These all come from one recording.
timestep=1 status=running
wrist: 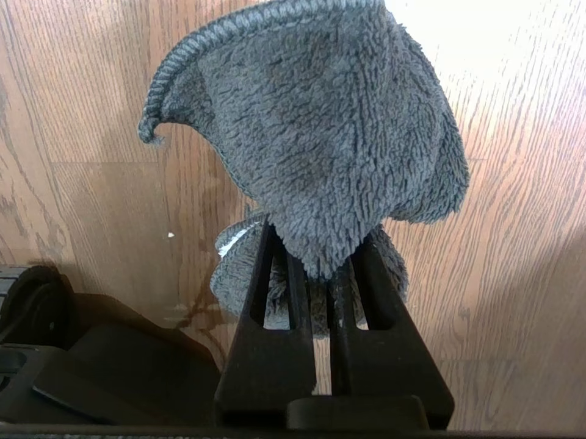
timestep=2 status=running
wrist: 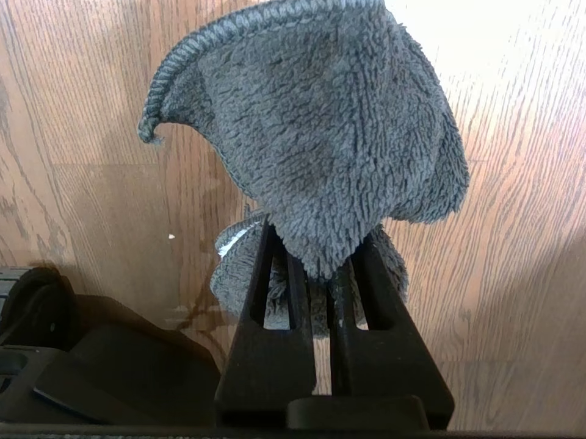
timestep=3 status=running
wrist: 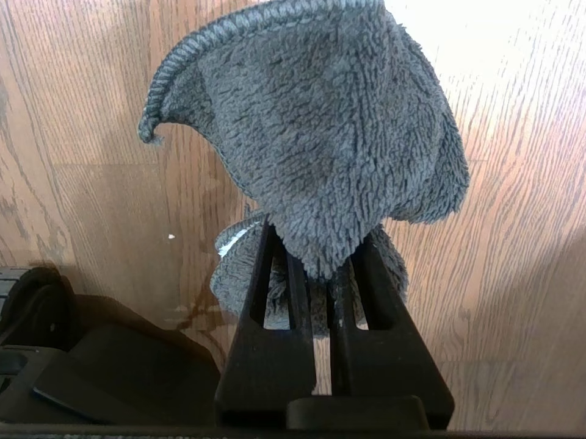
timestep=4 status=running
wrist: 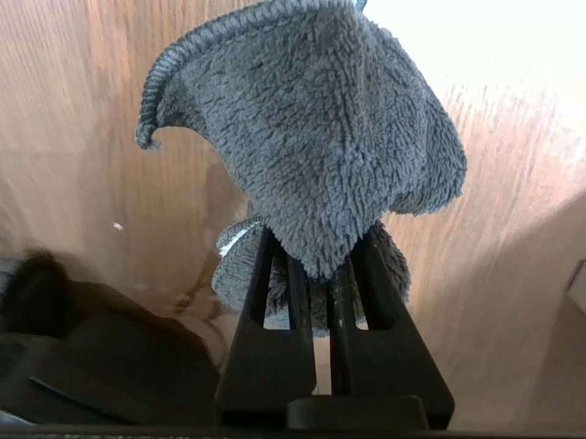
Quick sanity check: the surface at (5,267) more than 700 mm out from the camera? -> No
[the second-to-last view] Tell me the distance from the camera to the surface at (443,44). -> About 397 mm
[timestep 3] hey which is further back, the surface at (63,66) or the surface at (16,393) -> The surface at (63,66)
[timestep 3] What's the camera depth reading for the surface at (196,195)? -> About 460 mm
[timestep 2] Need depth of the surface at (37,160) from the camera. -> About 437 mm
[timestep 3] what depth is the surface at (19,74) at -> About 396 mm
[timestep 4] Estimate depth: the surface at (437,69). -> About 410 mm
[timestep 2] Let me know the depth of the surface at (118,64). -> About 396 mm
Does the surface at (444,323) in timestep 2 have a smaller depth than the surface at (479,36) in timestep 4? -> No
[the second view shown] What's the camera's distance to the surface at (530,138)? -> About 444 mm
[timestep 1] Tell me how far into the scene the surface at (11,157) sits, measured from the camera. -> About 435 mm
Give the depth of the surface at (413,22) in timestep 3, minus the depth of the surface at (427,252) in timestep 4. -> -131 mm
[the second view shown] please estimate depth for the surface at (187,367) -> About 496 mm
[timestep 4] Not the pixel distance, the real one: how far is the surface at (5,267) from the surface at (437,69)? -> About 515 mm
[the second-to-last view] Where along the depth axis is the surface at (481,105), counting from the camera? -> About 425 mm
